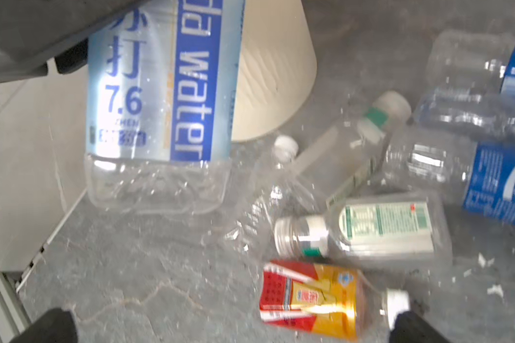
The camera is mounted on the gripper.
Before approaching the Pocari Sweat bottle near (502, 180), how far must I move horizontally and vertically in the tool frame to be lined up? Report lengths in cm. 22.9 cm right, 6.7 cm down
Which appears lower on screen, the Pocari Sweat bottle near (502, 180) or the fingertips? the fingertips
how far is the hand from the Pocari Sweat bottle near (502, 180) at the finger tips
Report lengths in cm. 29.1 cm
